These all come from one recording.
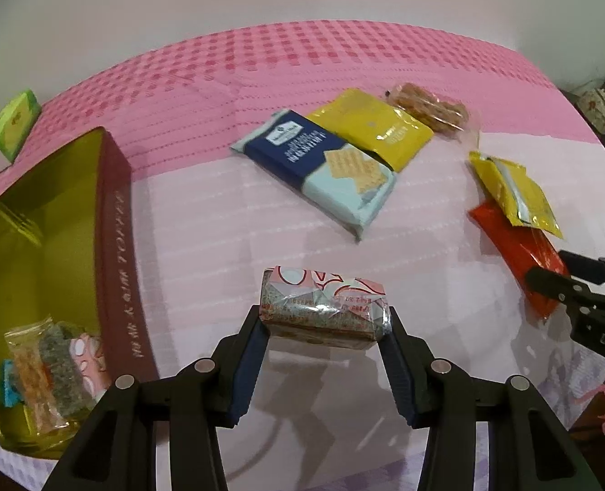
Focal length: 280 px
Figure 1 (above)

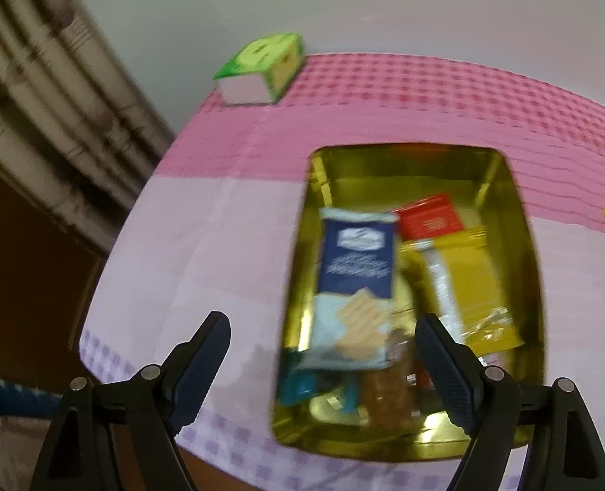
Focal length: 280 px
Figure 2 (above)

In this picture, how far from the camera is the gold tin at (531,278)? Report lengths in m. ~0.147 meters
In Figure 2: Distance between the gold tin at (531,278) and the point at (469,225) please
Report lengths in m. ~0.082 meters
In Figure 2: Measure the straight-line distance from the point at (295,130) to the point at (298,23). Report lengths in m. ~0.241 meters
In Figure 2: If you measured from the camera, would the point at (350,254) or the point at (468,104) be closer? The point at (350,254)
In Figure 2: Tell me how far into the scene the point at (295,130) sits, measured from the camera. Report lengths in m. ~0.325 meters
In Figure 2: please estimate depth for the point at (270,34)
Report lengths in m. ~0.401 meters
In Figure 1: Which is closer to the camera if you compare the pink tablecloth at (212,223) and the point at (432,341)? The point at (432,341)
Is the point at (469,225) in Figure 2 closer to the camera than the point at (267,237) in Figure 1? No
